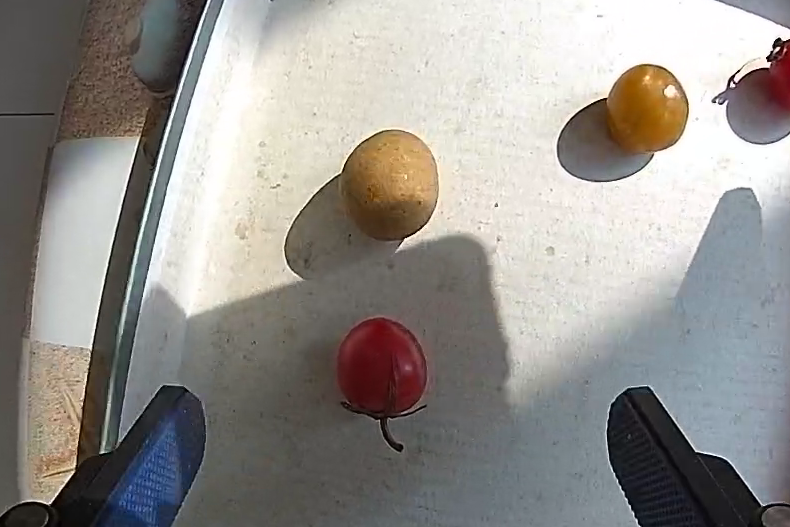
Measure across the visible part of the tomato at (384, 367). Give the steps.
Actual span ≈ 2.3 cm
Edges: (363, 415), (403, 325)
Span in pixels = √((403 − 363)² + (415 − 325)²) = 98 px
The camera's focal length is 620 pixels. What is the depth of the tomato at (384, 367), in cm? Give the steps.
Depth = focal length × actual span ÷ span in pixels = 620 × 2.3 ÷ 98 = 14.6 cm
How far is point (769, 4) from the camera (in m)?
0.17
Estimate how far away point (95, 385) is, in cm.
16.6
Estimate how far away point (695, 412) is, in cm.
15.0
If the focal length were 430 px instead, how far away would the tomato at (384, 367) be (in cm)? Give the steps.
Depth = focal length × actual span ÷ span in pixels = 430 × 2.3 ÷ 98 = 10.1 cm
